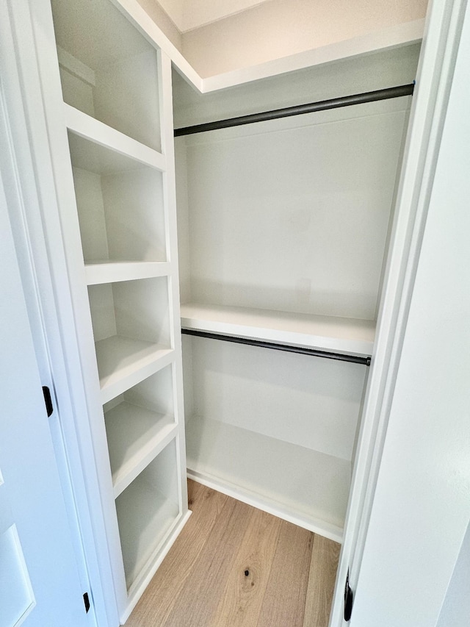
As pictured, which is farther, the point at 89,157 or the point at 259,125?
the point at 259,125

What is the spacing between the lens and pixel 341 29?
1053 mm

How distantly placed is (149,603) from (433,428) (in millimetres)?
1284

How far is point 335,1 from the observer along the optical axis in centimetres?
104

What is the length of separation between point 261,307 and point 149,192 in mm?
857

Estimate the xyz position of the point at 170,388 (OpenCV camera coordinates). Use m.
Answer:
(-0.30, 0.35, 1.13)

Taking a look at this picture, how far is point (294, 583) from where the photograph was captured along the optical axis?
40.3 inches

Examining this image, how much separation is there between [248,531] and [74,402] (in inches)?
44.6

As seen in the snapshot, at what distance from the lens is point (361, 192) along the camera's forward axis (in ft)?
3.91

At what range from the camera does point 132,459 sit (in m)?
0.96

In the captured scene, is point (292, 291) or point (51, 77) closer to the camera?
point (51, 77)

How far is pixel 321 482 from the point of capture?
1412 mm

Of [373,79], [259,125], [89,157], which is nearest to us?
[89,157]

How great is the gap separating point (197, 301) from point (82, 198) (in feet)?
2.78

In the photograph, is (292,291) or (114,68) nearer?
(114,68)

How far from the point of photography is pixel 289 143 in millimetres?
1261

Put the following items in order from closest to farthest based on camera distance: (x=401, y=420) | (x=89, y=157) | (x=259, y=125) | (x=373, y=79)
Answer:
(x=401, y=420) → (x=89, y=157) → (x=373, y=79) → (x=259, y=125)

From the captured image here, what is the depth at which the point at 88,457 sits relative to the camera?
0.73 metres

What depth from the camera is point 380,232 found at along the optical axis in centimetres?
120

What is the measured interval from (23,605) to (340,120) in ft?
6.47

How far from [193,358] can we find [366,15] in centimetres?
197

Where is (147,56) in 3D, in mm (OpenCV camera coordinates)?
(-301, -883, 836)

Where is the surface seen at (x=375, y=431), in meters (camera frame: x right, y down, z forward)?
(0.37, 0.31, 0.65)
